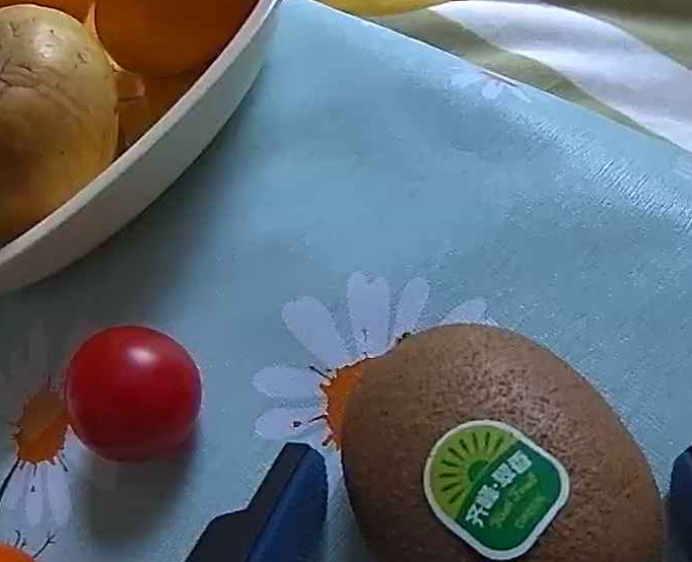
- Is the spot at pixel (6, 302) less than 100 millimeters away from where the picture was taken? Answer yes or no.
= No
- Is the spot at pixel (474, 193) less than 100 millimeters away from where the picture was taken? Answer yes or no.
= No
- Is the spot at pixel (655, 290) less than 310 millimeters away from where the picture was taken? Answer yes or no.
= Yes
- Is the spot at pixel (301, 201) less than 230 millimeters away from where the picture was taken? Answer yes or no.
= Yes
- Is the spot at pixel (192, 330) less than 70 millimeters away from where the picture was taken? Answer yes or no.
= No
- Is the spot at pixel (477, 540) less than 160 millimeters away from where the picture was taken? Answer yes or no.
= Yes
